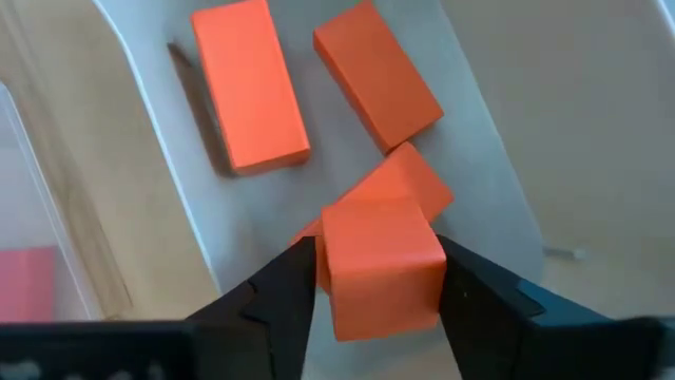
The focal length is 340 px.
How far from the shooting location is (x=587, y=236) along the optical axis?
137mm

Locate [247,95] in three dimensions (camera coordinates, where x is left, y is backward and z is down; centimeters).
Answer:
(3.6, -12.6, -3.5)

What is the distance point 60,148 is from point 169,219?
5.7 centimetres

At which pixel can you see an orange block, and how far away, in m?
[382, 268], 0.087 m

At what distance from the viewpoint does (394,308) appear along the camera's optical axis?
92mm

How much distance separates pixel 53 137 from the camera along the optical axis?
0.150 meters

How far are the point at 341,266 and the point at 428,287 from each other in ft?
0.081

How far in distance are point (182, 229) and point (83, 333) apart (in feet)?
0.410

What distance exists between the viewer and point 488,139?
0.537 ft

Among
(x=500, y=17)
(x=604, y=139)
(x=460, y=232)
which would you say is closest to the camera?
(x=604, y=139)

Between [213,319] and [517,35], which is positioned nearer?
[213,319]

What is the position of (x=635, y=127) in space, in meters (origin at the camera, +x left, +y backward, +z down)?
(-0.089, -0.103, -0.019)

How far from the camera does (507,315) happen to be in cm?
6.3

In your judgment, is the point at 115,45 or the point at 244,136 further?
the point at 115,45

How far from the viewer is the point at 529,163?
0.503ft

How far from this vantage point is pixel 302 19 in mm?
162

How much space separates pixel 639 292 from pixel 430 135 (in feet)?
0.322

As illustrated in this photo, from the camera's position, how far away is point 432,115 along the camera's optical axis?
14.7 centimetres
